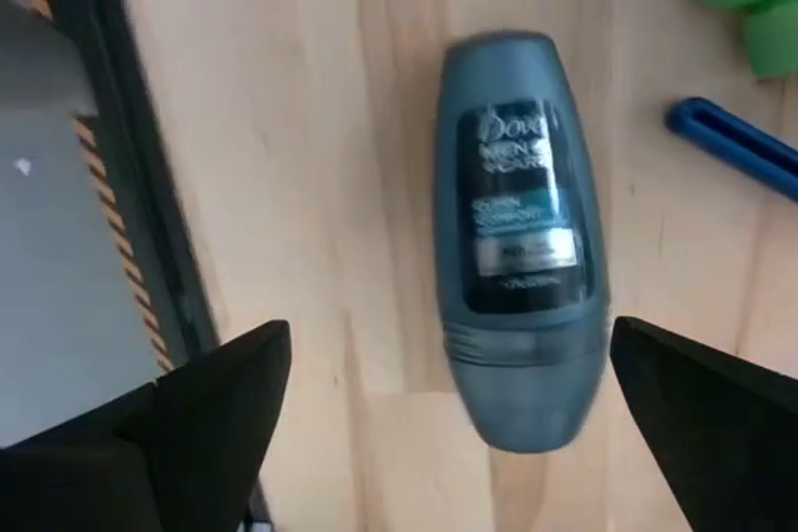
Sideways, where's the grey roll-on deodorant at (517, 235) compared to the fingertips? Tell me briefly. About 13 millimeters right.
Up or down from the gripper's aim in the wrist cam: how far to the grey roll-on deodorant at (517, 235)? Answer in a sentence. You need 22 millimeters up.
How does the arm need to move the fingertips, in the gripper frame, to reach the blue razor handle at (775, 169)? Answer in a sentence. The move is 86 millimeters right, 35 millimeters up and 34 millimeters forward.
